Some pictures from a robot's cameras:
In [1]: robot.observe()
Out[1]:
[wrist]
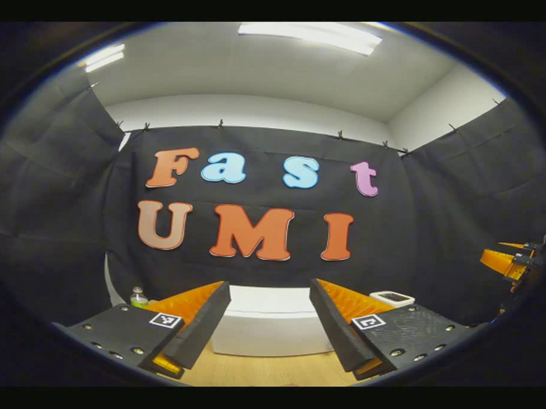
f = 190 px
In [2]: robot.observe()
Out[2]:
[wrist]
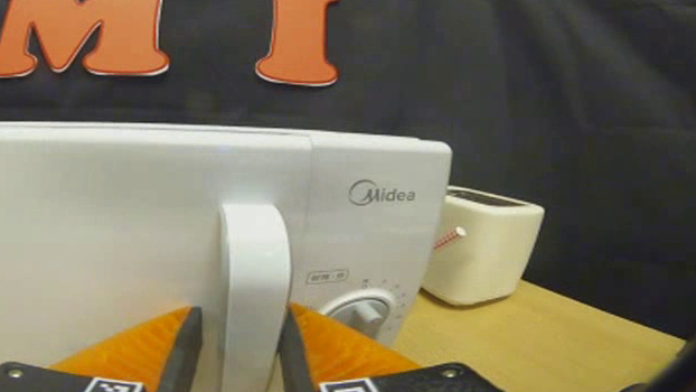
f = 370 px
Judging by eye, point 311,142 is 133 mm from the camera.
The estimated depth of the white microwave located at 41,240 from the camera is 95 mm.
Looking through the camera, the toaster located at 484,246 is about 397 mm away.
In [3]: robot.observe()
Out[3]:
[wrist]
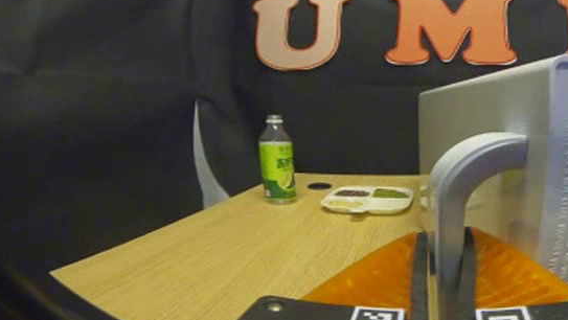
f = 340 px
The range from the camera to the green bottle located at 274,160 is 614 mm.
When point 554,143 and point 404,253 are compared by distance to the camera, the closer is point 554,143.
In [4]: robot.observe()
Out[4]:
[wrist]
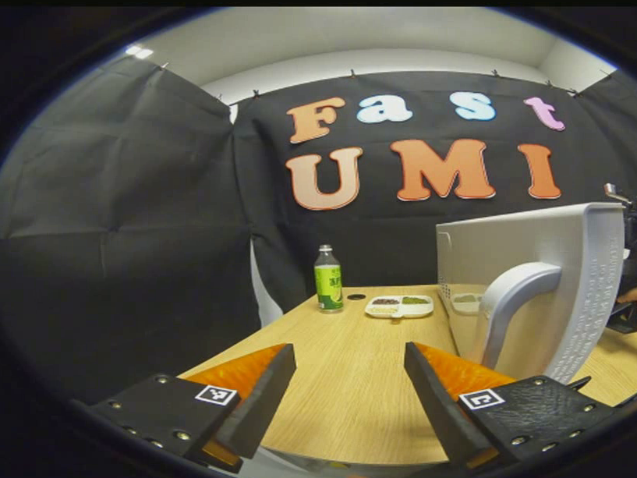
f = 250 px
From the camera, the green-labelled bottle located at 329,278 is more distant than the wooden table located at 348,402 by 335 mm.
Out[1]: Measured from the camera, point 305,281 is 823 mm away.
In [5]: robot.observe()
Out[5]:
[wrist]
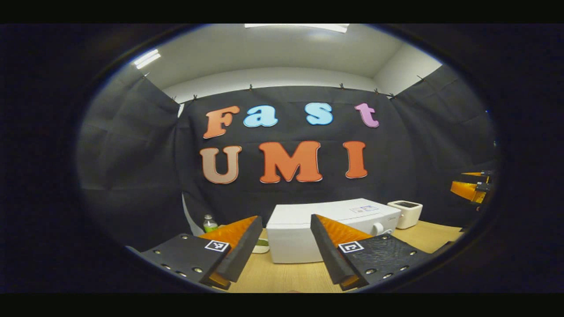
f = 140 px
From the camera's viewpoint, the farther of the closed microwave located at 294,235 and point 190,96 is point 190,96.
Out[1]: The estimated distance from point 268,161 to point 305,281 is 719 mm.
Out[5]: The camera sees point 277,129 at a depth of 903 mm.
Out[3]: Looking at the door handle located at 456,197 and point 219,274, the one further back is point 219,274.
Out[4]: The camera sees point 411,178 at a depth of 860 mm.
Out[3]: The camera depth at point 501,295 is 79 mm.
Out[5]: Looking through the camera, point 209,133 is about 932 mm away.
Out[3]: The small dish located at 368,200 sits 611 mm from the camera.
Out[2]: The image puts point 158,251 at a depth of 116 mm.
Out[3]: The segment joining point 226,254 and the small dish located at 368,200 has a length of 306 mm.
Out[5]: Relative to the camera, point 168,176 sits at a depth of 765 mm.
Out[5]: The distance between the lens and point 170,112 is 856 mm.
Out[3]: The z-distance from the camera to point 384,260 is 118 mm.
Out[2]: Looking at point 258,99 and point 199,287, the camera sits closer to point 199,287.
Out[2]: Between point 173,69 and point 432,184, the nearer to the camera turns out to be point 432,184.
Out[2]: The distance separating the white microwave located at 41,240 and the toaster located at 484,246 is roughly 409 mm.
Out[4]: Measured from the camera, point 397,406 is 208 mm away.
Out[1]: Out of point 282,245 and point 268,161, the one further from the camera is point 268,161.
